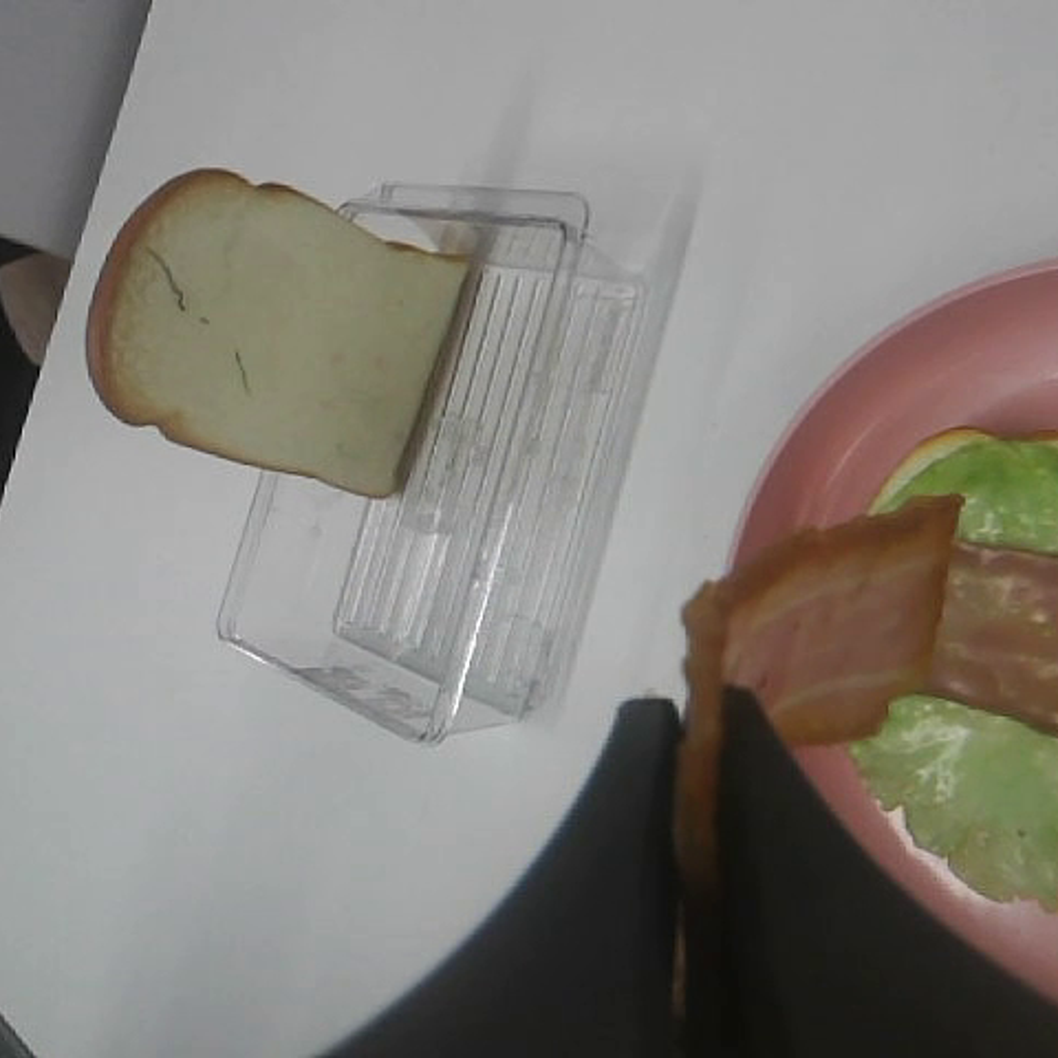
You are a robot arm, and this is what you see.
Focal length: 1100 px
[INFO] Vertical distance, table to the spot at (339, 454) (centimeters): 3.9
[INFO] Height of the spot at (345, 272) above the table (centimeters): 6.2
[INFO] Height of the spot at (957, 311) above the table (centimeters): 2.5
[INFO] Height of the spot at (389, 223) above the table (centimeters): 4.0
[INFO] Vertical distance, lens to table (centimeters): 31.2
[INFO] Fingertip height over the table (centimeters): 20.9
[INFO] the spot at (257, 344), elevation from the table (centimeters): 8.6
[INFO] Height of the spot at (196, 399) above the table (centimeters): 10.0
